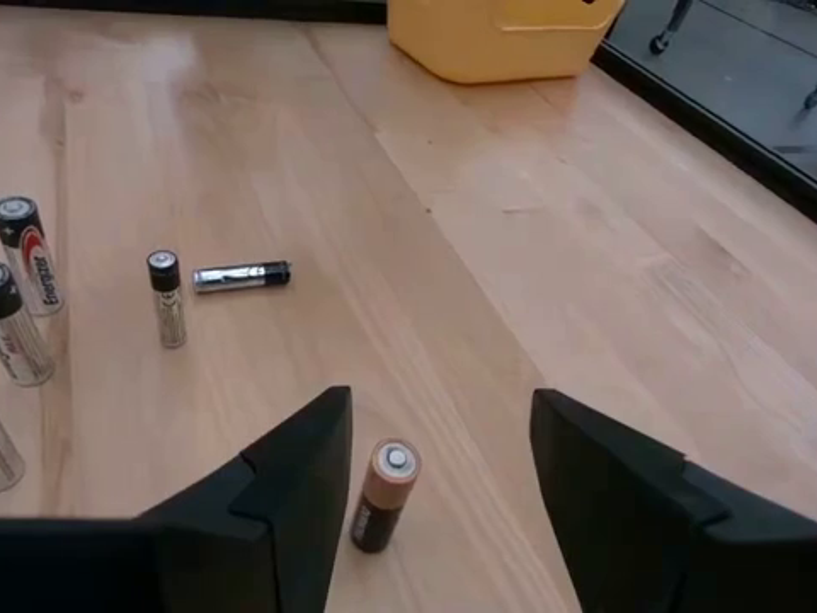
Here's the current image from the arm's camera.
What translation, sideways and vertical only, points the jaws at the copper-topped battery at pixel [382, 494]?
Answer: Left: 1 inch; down: 2 inches
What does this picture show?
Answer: A black gripper is over a light wooden table with several batteries on it and part of a yellow container at the far edge.
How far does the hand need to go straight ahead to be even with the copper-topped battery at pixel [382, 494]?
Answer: 1 inch
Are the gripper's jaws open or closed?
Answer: The gripper's jaws are open.
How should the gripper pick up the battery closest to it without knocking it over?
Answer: Lower the open jaws on either side of it, then close them gently before lifting.
